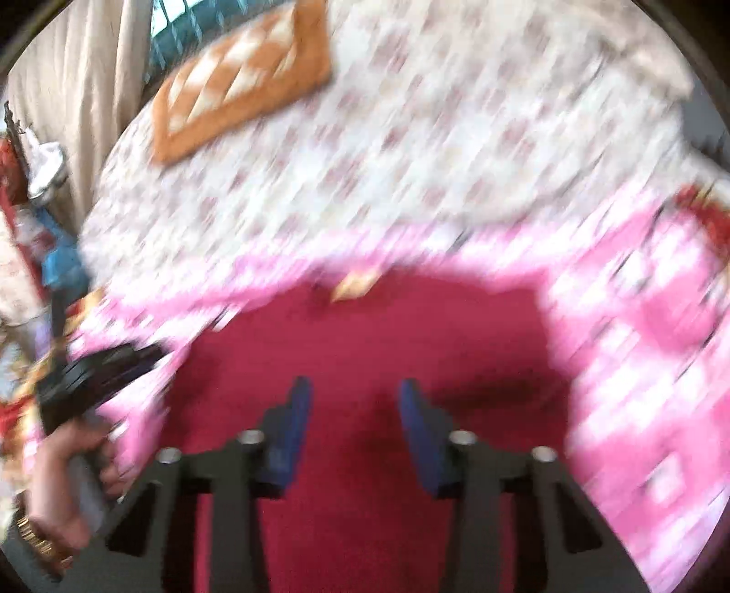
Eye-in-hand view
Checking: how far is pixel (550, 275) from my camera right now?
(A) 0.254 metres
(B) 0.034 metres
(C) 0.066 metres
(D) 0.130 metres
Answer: A
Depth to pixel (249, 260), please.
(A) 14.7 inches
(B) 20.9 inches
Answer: A
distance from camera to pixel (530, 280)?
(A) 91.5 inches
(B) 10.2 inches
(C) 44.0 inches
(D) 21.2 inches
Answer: B
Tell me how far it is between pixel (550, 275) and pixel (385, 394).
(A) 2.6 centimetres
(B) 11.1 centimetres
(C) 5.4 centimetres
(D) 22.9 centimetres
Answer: D
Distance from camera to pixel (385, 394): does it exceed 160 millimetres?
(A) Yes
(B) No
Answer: A
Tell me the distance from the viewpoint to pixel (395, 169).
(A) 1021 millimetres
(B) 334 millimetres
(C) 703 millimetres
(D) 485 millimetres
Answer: B
